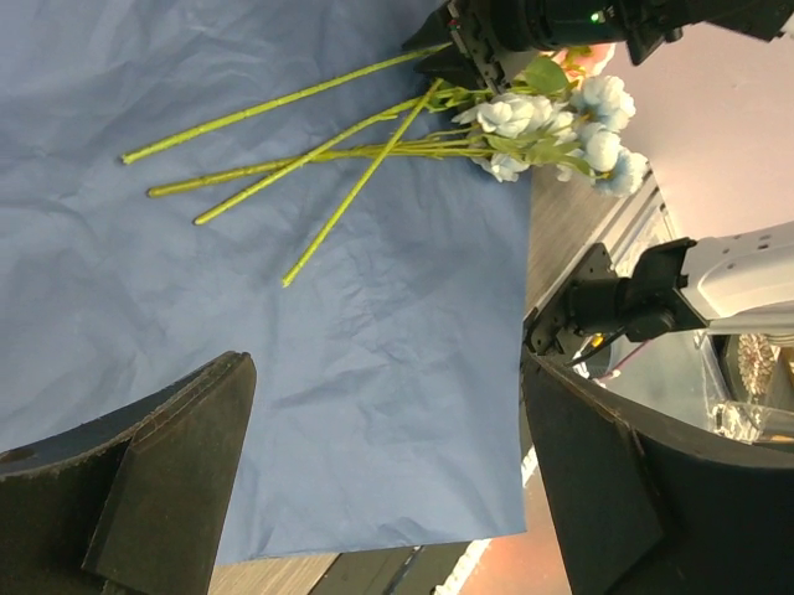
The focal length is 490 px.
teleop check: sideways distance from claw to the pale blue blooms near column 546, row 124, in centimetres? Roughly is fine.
Right 15 centimetres
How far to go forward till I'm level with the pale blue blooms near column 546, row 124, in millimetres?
About 351 millimetres
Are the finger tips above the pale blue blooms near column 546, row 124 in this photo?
No
